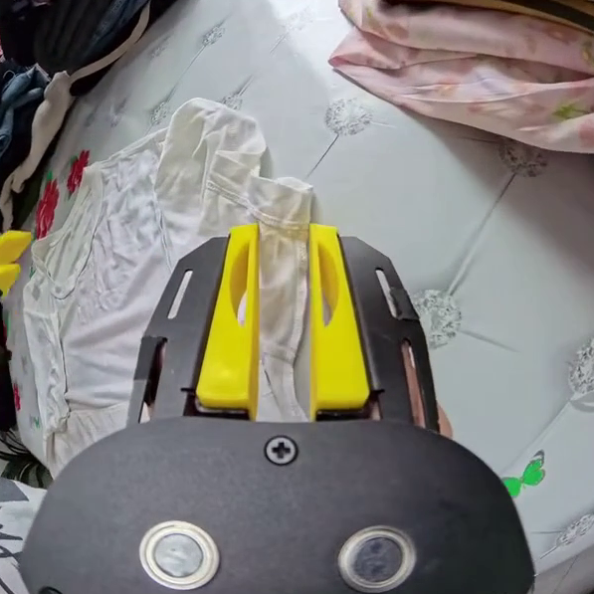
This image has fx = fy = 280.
**Question:** Not the pixel distance, the real one: how far is the spot at pixel (456,414) from the spot at pixel (126,296) in cm?
**Answer:** distance from the spot at pixel (456,414) to the spot at pixel (126,296) is roughly 29.2 cm

**Question:** Taking 20 cm as the threshold, is the spot at pixel (326,409) beyond it from the camera?
**Answer:** No.

**Question:** What's the distance to the spot at pixel (166,346) from the camera position in cm?
**Answer:** The depth of the spot at pixel (166,346) is 7.3 cm.

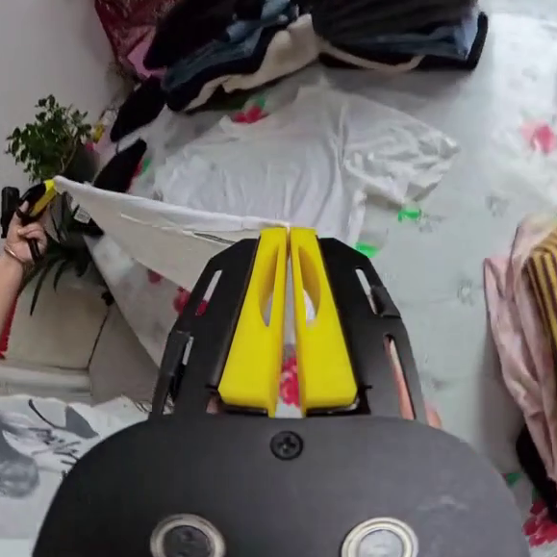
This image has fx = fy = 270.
**Question:** Not the pixel distance, the real one: how far is the spot at pixel (365,36) from the spot at pixel (346,432) in cm?
**Answer:** distance from the spot at pixel (365,36) to the spot at pixel (346,432) is roughly 65.3 cm

**Question:** Taking 20 cm as the threshold, is the spot at pixel (436,283) beyond it from the camera?
**Answer:** Yes.

**Question:** What's the distance to the spot at pixel (70,37) from the camera position in cm?
**Answer:** The depth of the spot at pixel (70,37) is 79.0 cm.

